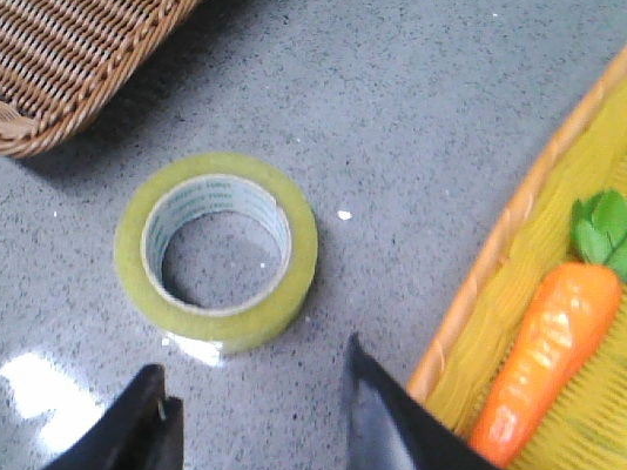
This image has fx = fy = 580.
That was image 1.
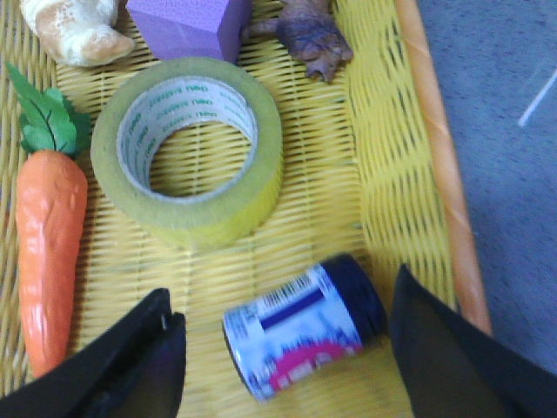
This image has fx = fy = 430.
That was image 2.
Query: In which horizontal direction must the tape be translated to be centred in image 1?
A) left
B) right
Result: B)
